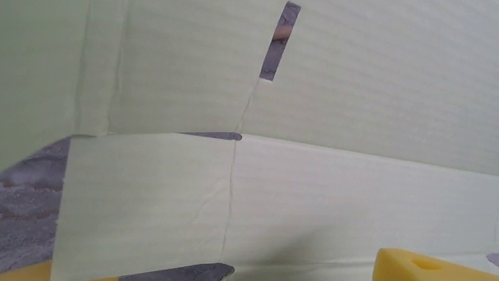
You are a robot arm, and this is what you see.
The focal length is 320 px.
(1) Is the gripper more to the left than the card located at [318, 195] is? Answer yes or no.
Solution: Yes
